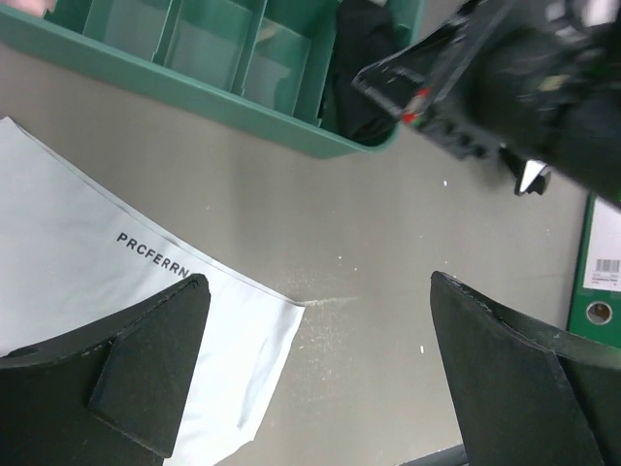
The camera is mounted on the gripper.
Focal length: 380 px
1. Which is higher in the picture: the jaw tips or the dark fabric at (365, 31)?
the dark fabric at (365, 31)
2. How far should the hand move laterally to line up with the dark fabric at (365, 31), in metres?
0.034m right
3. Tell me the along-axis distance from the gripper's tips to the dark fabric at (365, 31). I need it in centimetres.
21.2cm
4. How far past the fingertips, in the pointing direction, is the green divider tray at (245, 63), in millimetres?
219mm
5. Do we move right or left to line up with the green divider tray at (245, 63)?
left
